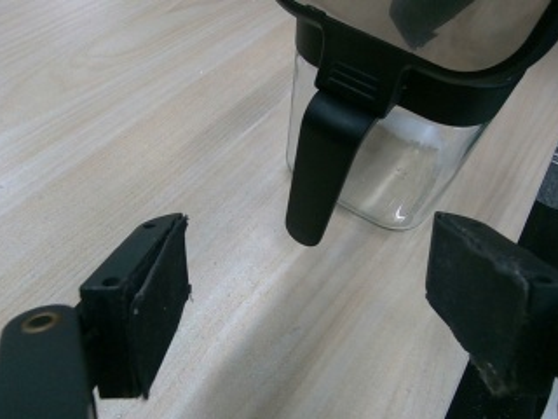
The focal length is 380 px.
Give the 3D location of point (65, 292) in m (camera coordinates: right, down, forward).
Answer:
(-0.085, 0.033, 0.149)

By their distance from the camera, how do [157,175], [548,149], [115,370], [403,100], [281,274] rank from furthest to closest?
[548,149] > [157,175] > [281,274] > [403,100] > [115,370]

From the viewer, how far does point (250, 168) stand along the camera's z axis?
19.1 cm

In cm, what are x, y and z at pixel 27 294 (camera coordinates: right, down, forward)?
(-9.9, 3.3, 14.8)

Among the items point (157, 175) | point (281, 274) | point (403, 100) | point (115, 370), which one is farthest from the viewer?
point (157, 175)

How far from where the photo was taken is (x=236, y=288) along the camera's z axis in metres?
0.155

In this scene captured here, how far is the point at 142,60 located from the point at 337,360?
207mm

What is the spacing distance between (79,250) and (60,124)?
0.264 ft

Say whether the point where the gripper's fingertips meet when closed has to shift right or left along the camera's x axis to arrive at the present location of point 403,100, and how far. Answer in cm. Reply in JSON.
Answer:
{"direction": "right", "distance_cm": 2.6}

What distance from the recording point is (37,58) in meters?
0.231

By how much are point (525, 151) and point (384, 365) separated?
0.150m

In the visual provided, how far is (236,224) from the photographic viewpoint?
0.172 m

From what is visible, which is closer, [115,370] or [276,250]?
[115,370]

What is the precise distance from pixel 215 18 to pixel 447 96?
0.706 ft

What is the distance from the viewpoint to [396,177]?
142 millimetres

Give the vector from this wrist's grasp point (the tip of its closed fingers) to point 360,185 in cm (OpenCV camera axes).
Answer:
(2.3, -1.7, 4.1)

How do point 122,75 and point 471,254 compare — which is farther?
point 122,75

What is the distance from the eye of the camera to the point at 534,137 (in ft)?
0.708

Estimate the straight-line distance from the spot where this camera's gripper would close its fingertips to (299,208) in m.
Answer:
0.022

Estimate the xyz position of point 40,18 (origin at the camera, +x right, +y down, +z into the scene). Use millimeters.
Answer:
(-162, -130, 256)

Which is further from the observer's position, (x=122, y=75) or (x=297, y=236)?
(x=122, y=75)

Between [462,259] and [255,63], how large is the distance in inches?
7.69

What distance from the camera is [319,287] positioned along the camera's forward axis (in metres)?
0.157

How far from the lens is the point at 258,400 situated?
0.132 metres

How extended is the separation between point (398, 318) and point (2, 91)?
0.786 ft

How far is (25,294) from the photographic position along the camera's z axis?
0.487 feet

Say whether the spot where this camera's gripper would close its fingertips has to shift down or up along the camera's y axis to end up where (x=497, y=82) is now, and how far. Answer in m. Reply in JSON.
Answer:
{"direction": "up", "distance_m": 0.034}
